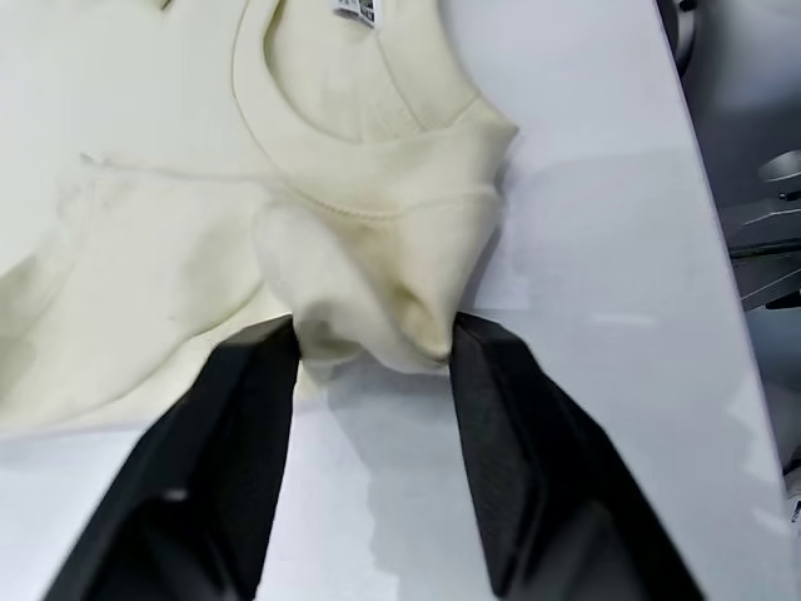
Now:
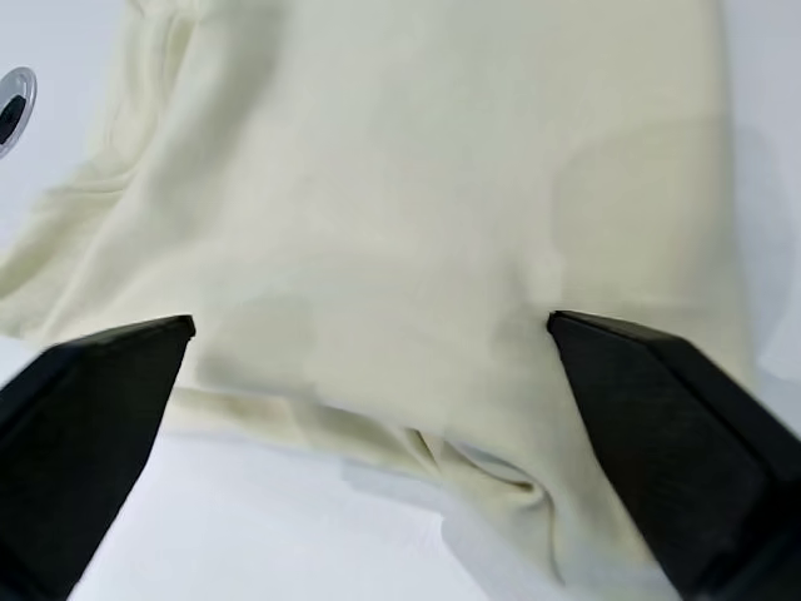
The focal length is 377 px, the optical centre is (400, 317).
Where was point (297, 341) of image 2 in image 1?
out of view
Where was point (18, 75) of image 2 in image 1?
out of view
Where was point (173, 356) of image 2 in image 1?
on the gripper
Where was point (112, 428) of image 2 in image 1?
on the gripper
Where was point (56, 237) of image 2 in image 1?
out of view
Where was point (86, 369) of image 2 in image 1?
on the gripper
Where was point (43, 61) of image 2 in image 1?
out of view
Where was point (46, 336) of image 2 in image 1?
out of view
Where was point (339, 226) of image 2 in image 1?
out of view
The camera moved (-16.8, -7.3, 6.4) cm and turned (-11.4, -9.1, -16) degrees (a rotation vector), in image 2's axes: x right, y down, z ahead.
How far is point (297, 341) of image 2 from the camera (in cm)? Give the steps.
In image 1: out of view, so can't triangulate
Depth ≈ 10.6 cm
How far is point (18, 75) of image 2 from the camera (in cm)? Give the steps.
In image 1: out of view, so can't triangulate
Depth ≈ 26.6 cm
